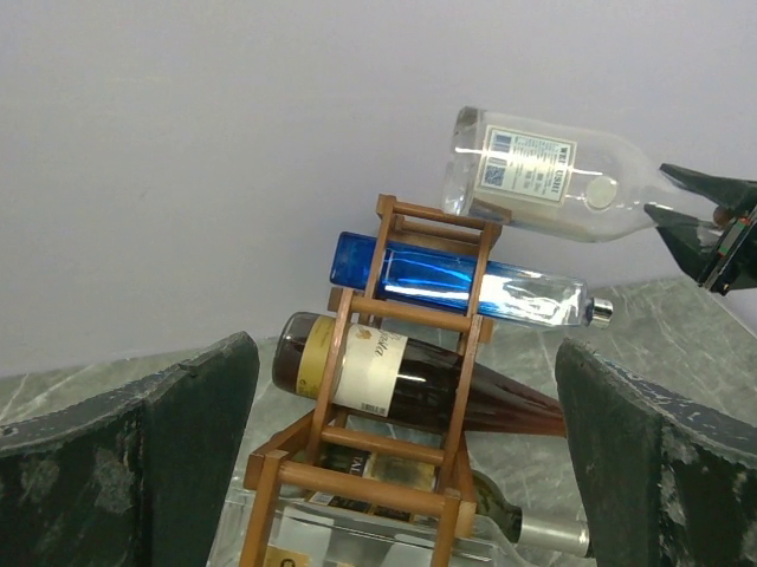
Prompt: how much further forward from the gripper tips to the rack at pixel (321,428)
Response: 8.0 centimetres

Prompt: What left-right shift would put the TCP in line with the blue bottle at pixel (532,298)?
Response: right 11.8 centimetres

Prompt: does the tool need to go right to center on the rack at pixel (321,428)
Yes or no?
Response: no

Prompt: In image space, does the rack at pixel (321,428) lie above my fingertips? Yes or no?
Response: no

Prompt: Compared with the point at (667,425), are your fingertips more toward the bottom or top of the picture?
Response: top

